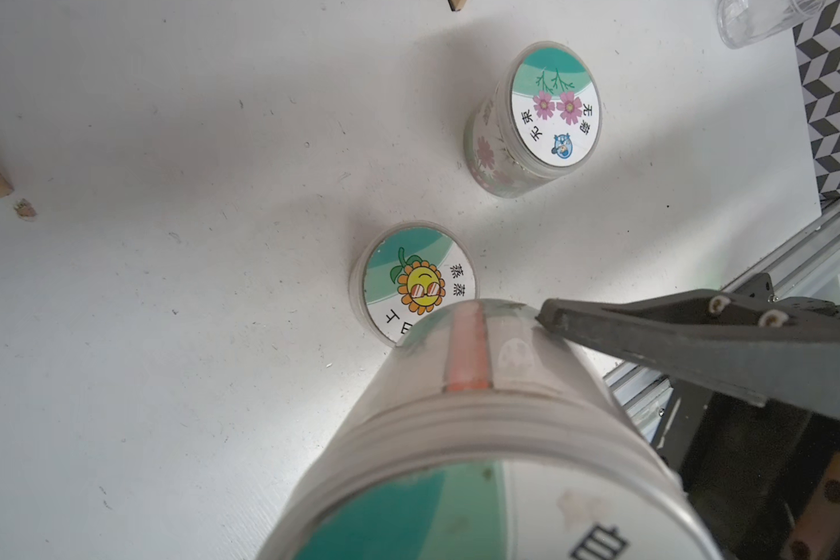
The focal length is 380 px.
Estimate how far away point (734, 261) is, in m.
0.50
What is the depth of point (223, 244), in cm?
28.2
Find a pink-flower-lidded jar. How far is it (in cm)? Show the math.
Location: (533, 127)
Opposite edges: (494, 92), (582, 163)
Apparent size = sqrt((582 - 494)^2 + (163 - 92)^2) = 113 px
Real size ≈ 8.1 cm
Depth = focal length * real size / apparent size = 380 * 8.1 / 113 = 27.2 cm
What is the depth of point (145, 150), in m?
0.26
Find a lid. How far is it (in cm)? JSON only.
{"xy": [556, 103], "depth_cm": 28.3}
